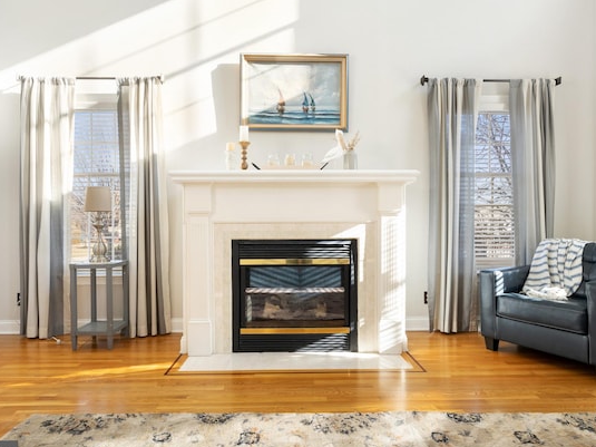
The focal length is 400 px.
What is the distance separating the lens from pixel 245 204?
3261 mm

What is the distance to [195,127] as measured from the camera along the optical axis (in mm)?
3871

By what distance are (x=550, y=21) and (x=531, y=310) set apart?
2906 millimetres

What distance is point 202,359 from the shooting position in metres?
3.09

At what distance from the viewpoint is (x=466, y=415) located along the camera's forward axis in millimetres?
2175

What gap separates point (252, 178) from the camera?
10.4 feet

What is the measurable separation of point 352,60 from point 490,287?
241 cm

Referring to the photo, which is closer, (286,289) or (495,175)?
(286,289)

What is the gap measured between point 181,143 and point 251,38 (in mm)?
1207

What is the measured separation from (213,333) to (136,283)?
1.01m

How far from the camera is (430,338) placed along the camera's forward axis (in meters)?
3.65

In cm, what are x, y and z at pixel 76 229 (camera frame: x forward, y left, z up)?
(388, 213, -5)

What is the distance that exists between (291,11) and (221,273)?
2.58m

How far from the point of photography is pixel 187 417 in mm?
2160

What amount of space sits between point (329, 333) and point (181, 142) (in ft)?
7.37

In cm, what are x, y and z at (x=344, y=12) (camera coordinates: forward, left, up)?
(389, -45, 202)

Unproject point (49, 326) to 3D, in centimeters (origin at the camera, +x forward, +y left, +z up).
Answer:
(371, 229, -95)

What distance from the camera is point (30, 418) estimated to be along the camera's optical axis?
2.15 metres

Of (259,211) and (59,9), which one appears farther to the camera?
(59,9)

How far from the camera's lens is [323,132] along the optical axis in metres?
3.89

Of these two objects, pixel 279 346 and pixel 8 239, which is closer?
pixel 279 346
